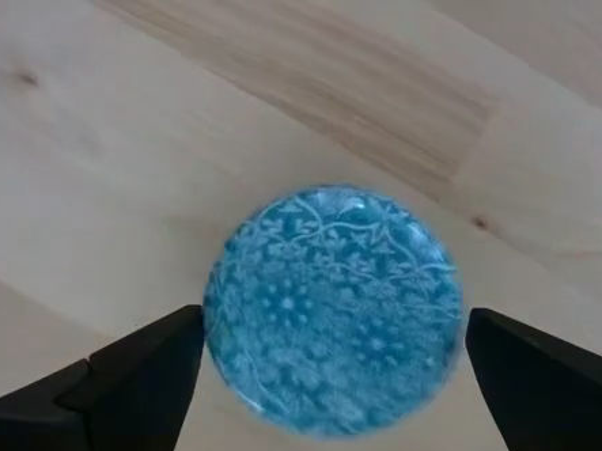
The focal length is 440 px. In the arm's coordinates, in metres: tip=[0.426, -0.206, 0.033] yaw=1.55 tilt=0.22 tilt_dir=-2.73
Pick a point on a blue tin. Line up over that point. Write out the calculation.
Blue tin: at (329, 311)
Going straight down, the gripper lands at: (334, 325)
Error right in the picture ~ -0.001 m
Error up in the picture ~ 0.005 m
Picture right, in the arm's axes = (cos(yaw), sin(yaw)) = (cos(1.55), sin(1.55)) = (0.021, 1.000)
Picture up, in the arm's axes = (-sin(yaw), cos(yaw)) = (-1.000, 0.021)
Move = error right * picture right + error up * picture up = -0.001 * (0.021, 1.000) + 0.005 * (-1.000, 0.021) = (-0.005, -0.001) m
Target = tip + move = (0.426, -0.206) + (-0.005, -0.001) = (0.421, -0.207) m
Distance to move = sqrt((-0.005)**2 + (-0.001)**2) = 0.005 m
Lined up before moving (within 0.02 m)? 0.005 < 0.02, so yes
